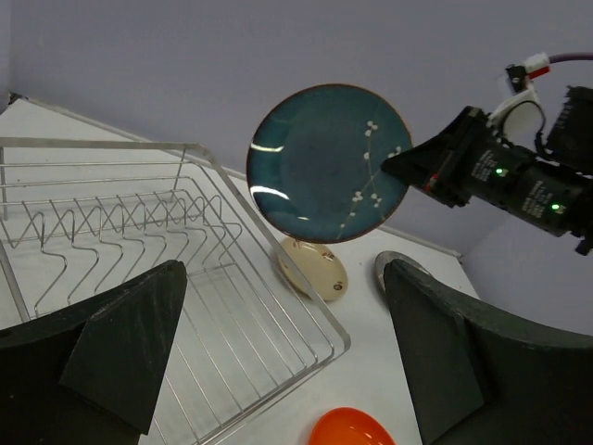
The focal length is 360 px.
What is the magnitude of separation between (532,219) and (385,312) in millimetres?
432

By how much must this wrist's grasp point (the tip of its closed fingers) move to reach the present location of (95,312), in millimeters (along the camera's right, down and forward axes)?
(-45, 5, -60)

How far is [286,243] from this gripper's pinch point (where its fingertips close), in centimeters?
55.6

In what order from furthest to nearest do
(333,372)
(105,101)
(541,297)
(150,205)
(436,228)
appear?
(436,228)
(541,297)
(105,101)
(150,205)
(333,372)

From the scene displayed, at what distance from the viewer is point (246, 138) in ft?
2.51

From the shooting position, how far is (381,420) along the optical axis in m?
0.53

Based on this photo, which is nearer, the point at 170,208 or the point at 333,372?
the point at 333,372

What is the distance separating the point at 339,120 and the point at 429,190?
6.62 inches

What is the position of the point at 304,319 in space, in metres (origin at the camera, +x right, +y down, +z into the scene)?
(0.009, 0.150, 0.596)

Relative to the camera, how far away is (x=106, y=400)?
9.0 cm

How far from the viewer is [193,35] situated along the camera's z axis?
614 mm

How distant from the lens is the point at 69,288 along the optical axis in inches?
17.02

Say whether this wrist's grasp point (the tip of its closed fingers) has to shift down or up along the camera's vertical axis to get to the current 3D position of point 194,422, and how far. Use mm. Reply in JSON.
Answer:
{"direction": "down", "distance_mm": 199}

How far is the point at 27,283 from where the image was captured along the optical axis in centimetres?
41.4

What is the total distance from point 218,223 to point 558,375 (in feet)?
2.07

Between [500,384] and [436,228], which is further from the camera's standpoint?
[436,228]

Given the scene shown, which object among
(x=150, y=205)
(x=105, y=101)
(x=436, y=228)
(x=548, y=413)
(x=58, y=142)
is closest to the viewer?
(x=548, y=413)

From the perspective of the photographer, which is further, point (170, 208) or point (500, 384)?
point (170, 208)

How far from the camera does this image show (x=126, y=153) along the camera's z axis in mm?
658

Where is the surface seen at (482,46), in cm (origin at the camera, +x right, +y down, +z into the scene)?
(34.6, -34.2, 67.7)

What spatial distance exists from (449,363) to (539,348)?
3.6 cm

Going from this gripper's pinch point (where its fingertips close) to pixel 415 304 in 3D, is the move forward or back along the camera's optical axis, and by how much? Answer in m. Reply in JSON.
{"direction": "back", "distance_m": 0.035}

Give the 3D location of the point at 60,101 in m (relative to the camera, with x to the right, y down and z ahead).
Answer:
(-0.444, -0.235, 0.668)

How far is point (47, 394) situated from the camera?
0.07 metres

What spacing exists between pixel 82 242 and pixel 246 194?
34.5cm

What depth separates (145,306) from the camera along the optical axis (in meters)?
0.11

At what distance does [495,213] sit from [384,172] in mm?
699
